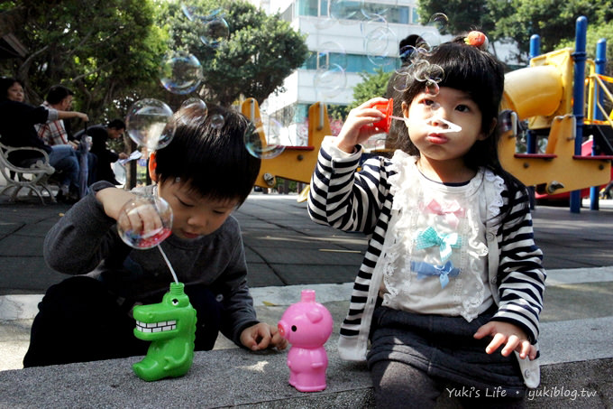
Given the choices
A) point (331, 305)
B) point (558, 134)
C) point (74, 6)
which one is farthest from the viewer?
point (74, 6)

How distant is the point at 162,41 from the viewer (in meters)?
17.5

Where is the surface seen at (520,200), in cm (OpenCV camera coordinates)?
(64, -1, 166)

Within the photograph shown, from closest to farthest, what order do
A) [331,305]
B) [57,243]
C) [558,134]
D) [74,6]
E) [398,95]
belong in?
[57,243] → [398,95] → [331,305] → [558,134] → [74,6]

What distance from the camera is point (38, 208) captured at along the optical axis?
21.4 ft

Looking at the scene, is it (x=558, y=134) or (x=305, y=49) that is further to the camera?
(x=305, y=49)

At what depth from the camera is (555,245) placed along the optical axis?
525cm

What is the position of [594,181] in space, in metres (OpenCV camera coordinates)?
(3.10, -0.24, 6.00)

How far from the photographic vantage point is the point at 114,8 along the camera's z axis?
1310 centimetres

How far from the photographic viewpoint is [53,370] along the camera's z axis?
1.44m

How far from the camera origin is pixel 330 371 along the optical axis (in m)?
1.58

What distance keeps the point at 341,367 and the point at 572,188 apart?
5101mm

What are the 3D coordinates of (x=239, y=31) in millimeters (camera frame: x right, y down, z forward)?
(-2745, -7074, 22750)

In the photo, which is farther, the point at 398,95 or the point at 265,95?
the point at 265,95

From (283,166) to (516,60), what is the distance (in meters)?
25.7

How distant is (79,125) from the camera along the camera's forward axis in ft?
56.9

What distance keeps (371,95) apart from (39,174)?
14048mm

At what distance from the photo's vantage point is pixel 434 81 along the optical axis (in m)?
1.56

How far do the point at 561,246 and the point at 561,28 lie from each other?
21470 mm

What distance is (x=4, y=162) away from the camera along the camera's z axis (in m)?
6.11

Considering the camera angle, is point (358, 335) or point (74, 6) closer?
point (358, 335)

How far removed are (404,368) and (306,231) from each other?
167 inches

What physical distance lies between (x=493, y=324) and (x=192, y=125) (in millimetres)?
971
